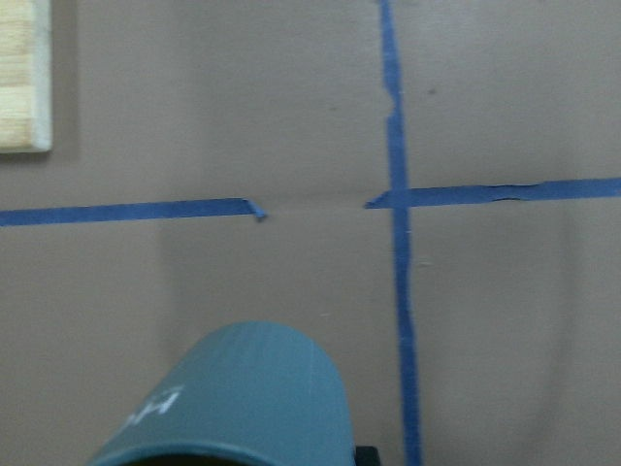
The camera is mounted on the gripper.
1. Of the spot at pixel (245,341) and the spot at pixel (143,337), is the latter farther from the camera?
yes
2. i need the depth for the spot at pixel (258,129)
Measure in m. Reply in plain English.
In this image, the depth of the spot at pixel (258,129) is roughly 0.263 m.
3. Can you tell me whether the spot at pixel (312,375) or the spot at pixel (15,435) is closer to the camera? Reply in plain English.
Of the spot at pixel (312,375) and the spot at pixel (15,435), nearest the camera position is the spot at pixel (312,375).
4. The spot at pixel (422,301) is how far from the camera (m)? Reply in plain English.
Seen from the camera, the spot at pixel (422,301) lies at a depth of 0.252 m.
5. Tell me how far into the scene the spot at pixel (64,338) sits, measured from the camera. Measure in m. Reply in plain English.
The camera sees the spot at pixel (64,338) at a depth of 0.281 m.
